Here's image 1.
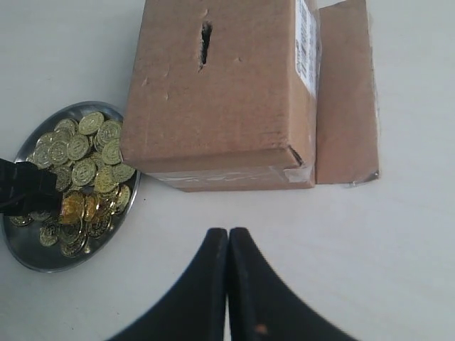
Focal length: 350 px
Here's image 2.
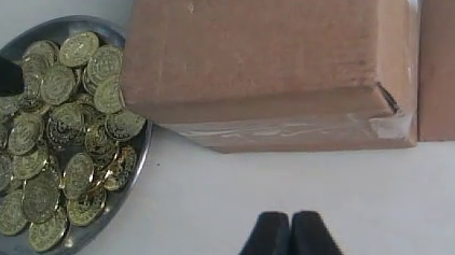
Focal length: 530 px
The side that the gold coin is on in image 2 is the left.
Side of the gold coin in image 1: left.
